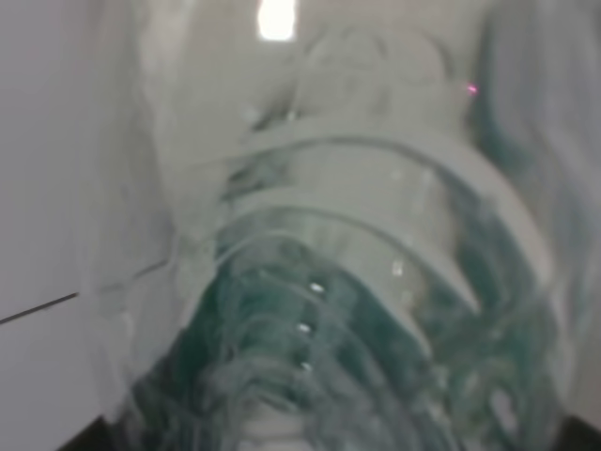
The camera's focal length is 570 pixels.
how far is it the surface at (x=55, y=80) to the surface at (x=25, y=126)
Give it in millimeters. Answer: About 41 mm.
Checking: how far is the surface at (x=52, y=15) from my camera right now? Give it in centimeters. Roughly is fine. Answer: About 43 cm.
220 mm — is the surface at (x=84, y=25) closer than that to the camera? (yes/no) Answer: No.
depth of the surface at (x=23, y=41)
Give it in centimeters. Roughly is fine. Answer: About 42 cm.
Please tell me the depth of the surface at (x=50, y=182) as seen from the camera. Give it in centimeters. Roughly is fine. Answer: About 44 cm.
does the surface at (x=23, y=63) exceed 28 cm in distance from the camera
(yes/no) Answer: Yes.
